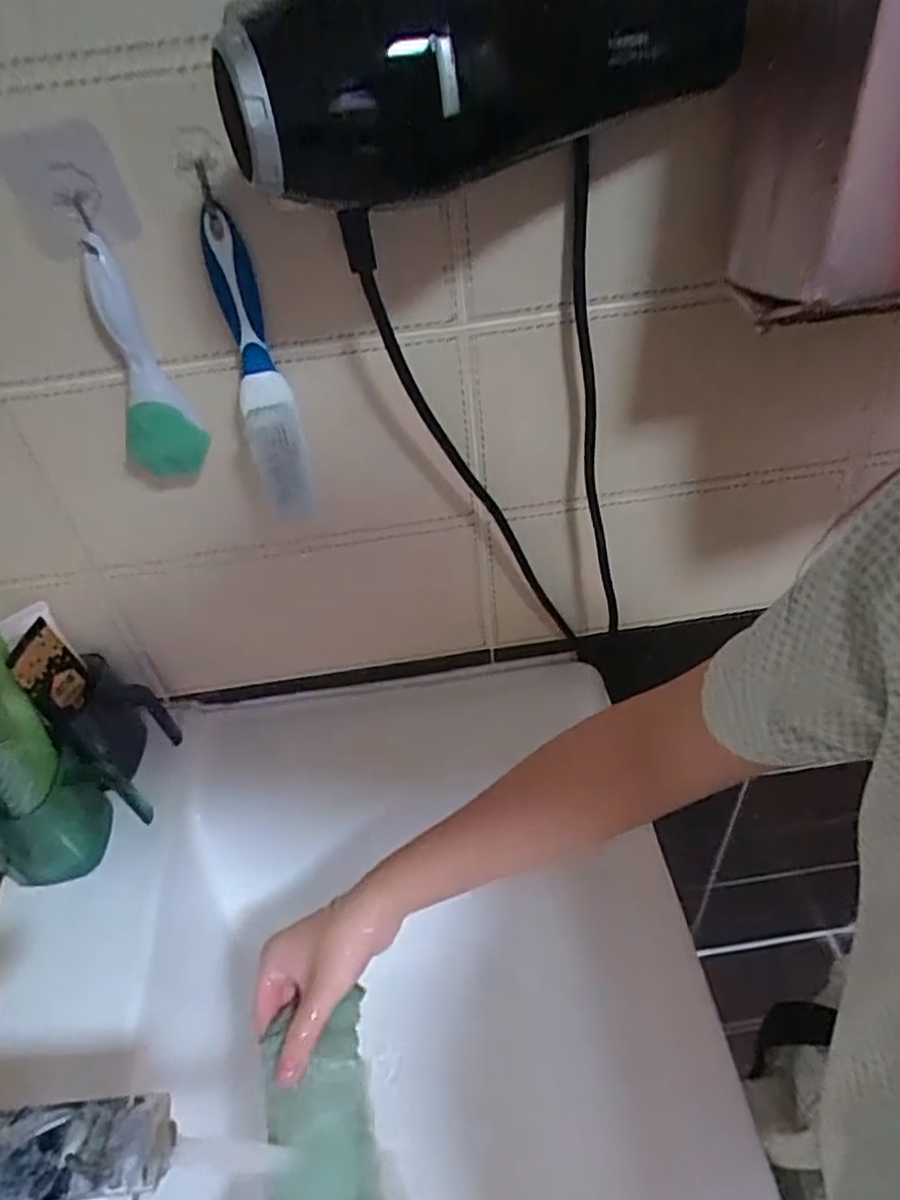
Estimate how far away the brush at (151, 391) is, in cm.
42.5
